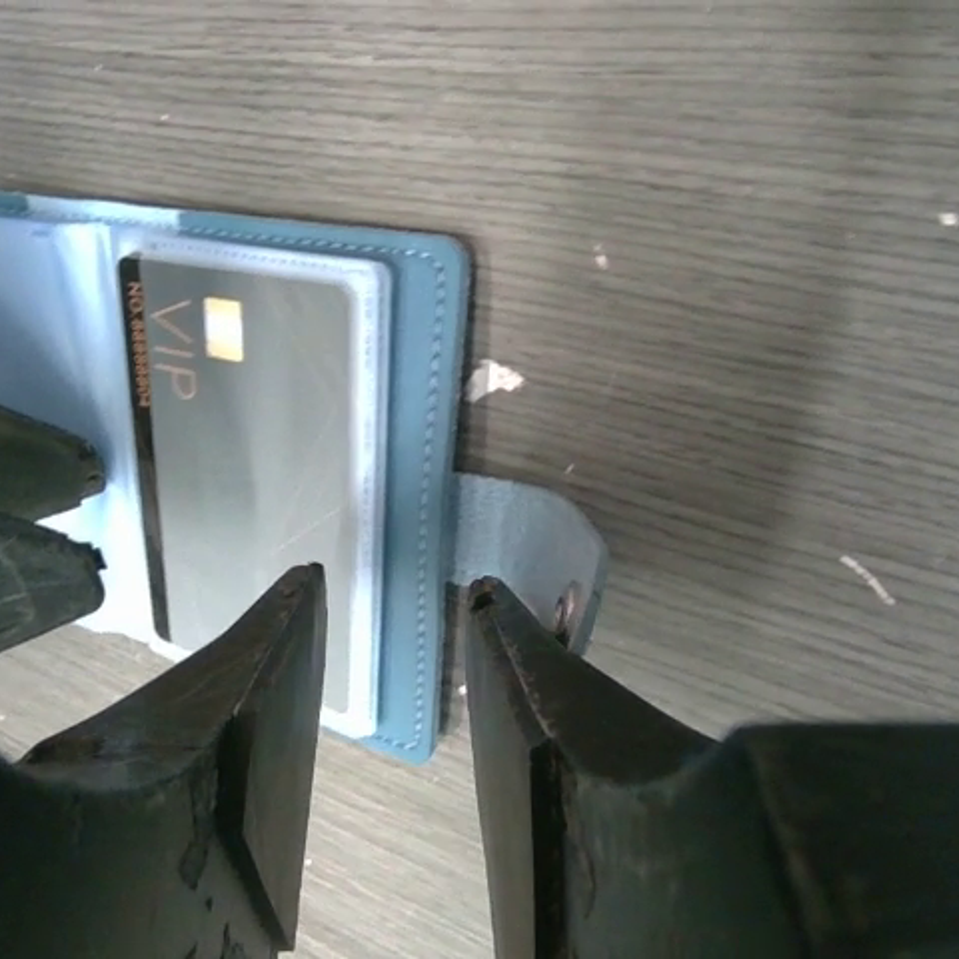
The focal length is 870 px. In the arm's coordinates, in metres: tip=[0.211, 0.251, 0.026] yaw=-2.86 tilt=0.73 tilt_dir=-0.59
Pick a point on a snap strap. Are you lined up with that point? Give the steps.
Snap strap: pixel (522, 540)
Going straight down, the gripper lands at: (420, 573)
Error right in the picture: about 0.018 m
Error up in the picture: about 0.008 m
Picture right, in the arm's axes = (cos(yaw), sin(yaw)) = (cos(-2.86), sin(-2.86)) = (-0.961, -0.278)
Picture up, in the arm's axes = (-sin(yaw), cos(yaw)) = (0.278, -0.961)
Move = error right * picture right + error up * picture up = 0.018 * (-0.961, -0.278) + 0.008 * (0.278, -0.961) = (-0.015, -0.013) m
Target = tip + move = (0.211, 0.251) + (-0.015, -0.013) = (0.196, 0.238) m
Length of the move = sqrt((-0.015)^2 + (-0.013)^2) = 0.01985 m
Lined up (within 0.02 m)? 0.01985 < 0.02, so yes
